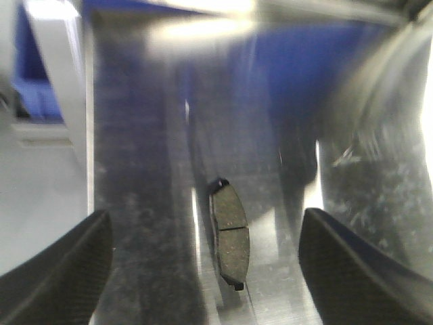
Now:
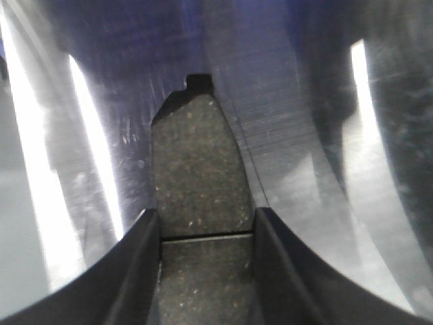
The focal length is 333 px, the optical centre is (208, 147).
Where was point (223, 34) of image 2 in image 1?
[251, 100]
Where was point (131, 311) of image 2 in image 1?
on the gripper
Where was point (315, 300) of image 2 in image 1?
on the gripper
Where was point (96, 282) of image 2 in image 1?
on the gripper
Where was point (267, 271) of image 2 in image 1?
on the gripper
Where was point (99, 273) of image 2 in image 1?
on the gripper
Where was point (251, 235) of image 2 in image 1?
on the gripper
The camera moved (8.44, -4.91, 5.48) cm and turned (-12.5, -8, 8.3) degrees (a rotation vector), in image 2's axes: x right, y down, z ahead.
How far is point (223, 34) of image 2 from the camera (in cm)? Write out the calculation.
In image 1: (251, 100)
Lens distortion: small
With the camera's turn undone = (251, 100) rotated by (12.5, 8, -8.3) degrees = (290, 10)
Disparity in x = 290 - 223 = 67 px
Pixels from centre = 290 - 208 = 82 px
Depth = (focal length * move right - pixels from centre * move ahead) / disparity = (333 * 8.44 - 82 * 5.48) / 67 = (2810.52 - 449.36) / 67 = 2361.16 / 67 = 35.2 cm
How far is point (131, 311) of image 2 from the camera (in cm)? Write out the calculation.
In image 1: it moves with the camera, so can't triangulate
Depth: about 7.4 cm
